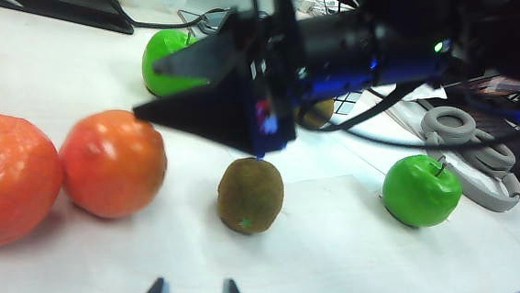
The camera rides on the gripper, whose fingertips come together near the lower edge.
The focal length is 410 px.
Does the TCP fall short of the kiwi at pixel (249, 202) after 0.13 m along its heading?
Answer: Yep
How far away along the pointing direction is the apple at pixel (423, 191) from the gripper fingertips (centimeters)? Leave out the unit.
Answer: 30.2
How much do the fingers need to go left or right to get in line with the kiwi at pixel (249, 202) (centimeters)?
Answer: 1.8 right
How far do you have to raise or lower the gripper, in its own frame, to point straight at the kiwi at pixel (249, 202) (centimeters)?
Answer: 14.5 down
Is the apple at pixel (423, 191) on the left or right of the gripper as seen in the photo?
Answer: right
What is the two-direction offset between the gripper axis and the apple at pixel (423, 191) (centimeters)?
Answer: 21.3 right, 21.5 down
